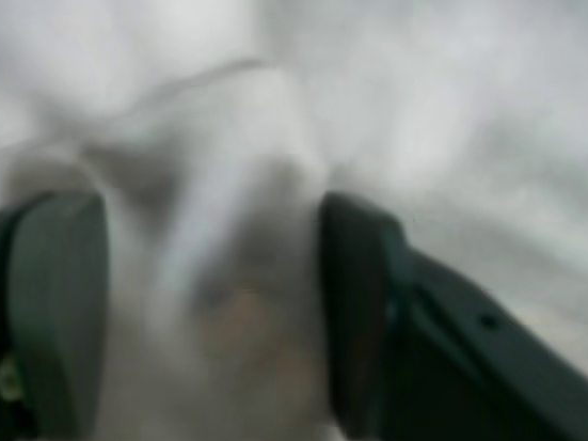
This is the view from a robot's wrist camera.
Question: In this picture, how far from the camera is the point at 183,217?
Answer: 11.1 cm

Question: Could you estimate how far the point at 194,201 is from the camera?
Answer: 11.1 cm

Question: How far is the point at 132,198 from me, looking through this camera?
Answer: 11.2 cm

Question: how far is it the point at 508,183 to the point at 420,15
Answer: 4.1 cm

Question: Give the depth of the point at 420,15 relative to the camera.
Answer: 13.5 cm

